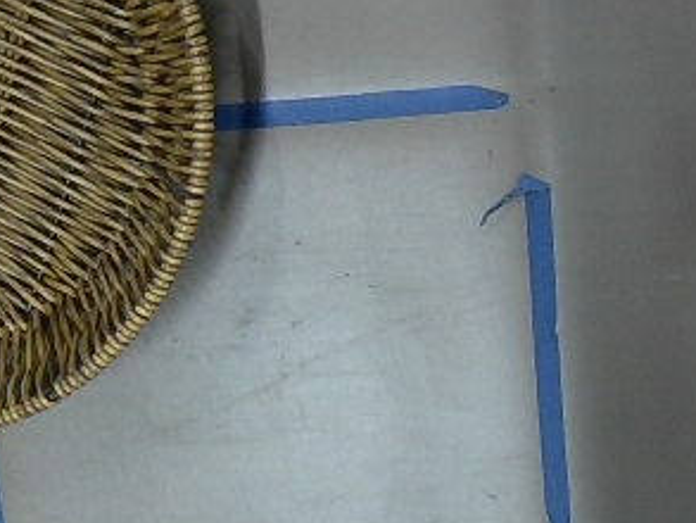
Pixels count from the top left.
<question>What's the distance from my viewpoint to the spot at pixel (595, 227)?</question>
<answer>Looks like 41.4 centimeters.</answer>
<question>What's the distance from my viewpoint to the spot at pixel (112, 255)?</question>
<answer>Looks like 43.7 centimeters.</answer>
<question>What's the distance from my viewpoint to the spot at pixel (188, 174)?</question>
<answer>Looks like 39.9 centimeters.</answer>
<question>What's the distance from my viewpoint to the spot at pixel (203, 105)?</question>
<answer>Looks like 39.4 centimeters.</answer>
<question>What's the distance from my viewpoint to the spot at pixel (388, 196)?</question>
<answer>Looks like 42.6 centimeters.</answer>
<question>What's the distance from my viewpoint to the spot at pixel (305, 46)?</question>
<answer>Looks like 42.5 centimeters.</answer>
